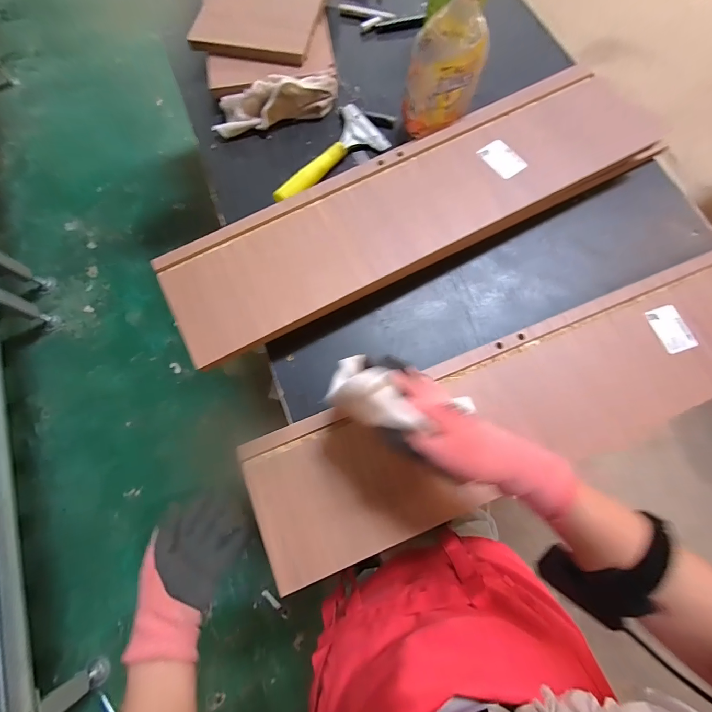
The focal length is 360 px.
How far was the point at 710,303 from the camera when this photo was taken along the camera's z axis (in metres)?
0.478

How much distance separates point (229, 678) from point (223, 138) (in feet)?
4.478

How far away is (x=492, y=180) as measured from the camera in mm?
500

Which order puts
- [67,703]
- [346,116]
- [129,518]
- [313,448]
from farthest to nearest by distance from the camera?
[129,518]
[67,703]
[346,116]
[313,448]

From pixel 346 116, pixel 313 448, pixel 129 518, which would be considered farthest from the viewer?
pixel 129 518

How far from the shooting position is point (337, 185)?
19.81 inches

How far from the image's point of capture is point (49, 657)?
3.296ft

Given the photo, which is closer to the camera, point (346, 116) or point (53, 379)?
point (346, 116)

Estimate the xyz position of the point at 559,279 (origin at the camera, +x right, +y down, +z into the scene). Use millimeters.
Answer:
(292, -110, 515)

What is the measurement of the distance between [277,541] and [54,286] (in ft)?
5.280

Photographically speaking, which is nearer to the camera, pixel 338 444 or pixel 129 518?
pixel 338 444

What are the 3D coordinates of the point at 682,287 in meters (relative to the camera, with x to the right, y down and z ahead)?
(0.444, -0.094, 0.487)

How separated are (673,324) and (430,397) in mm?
382

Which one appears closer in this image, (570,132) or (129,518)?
(570,132)

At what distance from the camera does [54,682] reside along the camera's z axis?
989 millimetres

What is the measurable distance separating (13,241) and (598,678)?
2143 millimetres

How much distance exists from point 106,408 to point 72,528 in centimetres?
37.4

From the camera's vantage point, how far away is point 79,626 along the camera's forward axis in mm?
1044

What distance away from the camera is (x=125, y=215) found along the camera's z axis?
5.139ft

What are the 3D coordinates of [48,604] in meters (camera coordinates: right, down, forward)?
(-0.892, 0.720, 1.039)

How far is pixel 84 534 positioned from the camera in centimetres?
111.5

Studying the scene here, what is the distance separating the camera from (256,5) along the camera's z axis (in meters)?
0.638

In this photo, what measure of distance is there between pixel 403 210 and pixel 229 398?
3.432 ft
